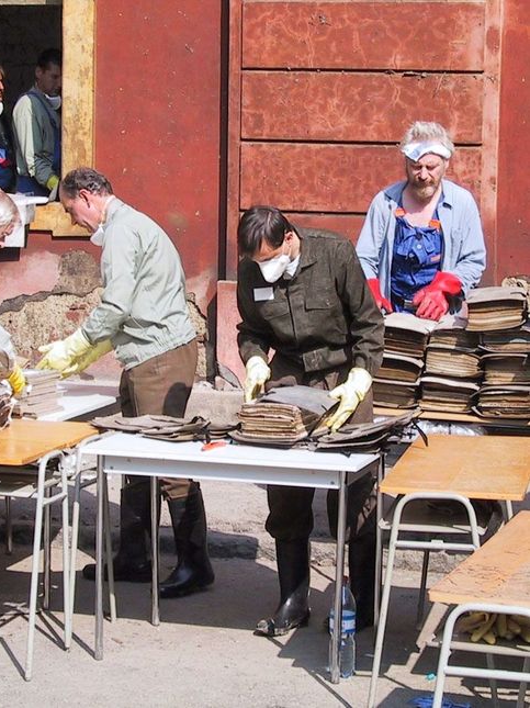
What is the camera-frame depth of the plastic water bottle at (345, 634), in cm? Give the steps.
Edges: (344, 577), (344, 678)
True size across the view ~ 36.2 cm
Size in the image = 678 - 577 = 101 px
Focal length ~ 2590 px
Distance = focal length * true size / size in the image = 2590 * 36.2 / 101 = 928.3 cm
